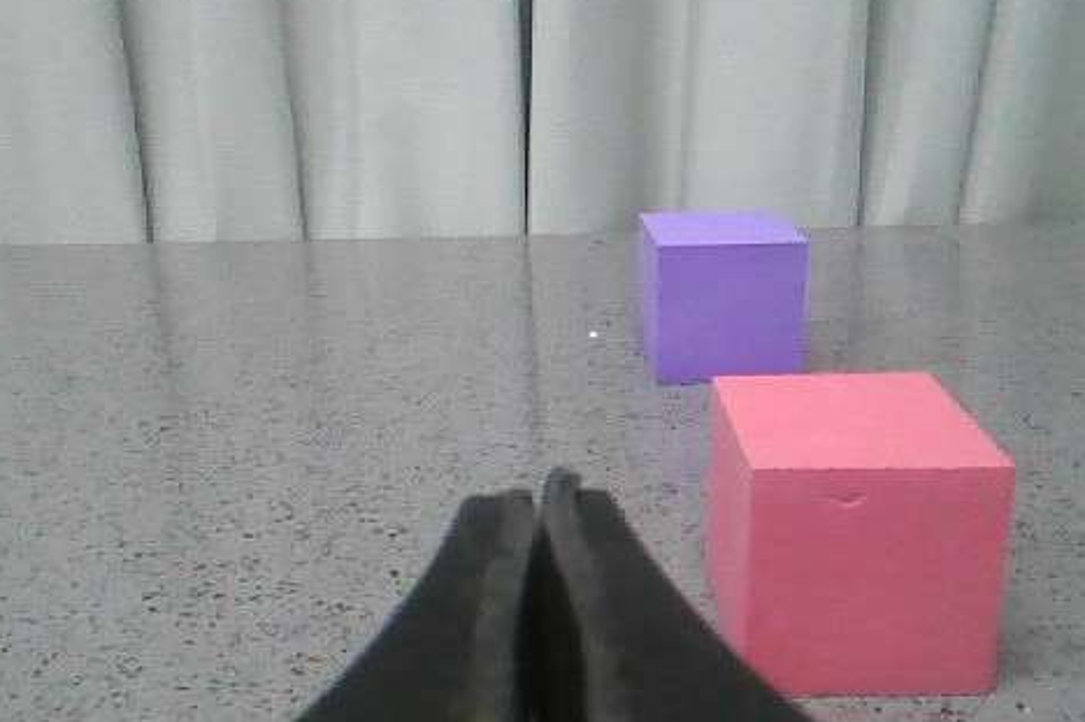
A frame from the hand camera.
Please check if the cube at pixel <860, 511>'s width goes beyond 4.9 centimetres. Yep.
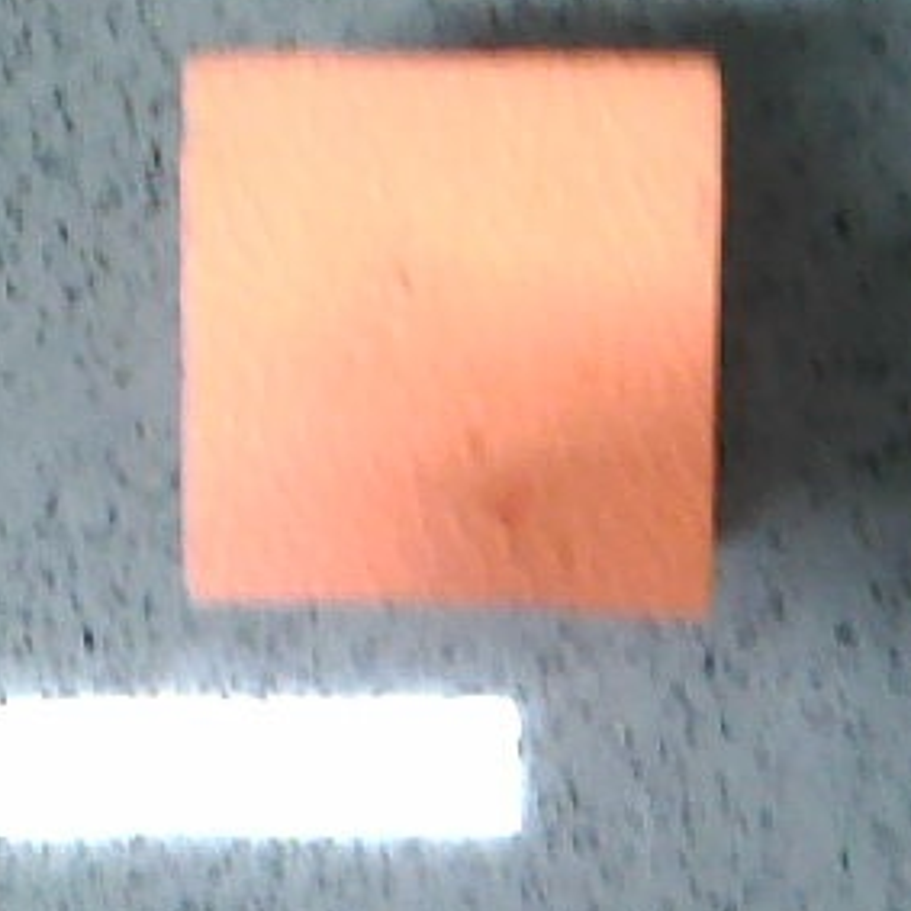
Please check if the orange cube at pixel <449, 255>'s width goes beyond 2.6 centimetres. Yep.
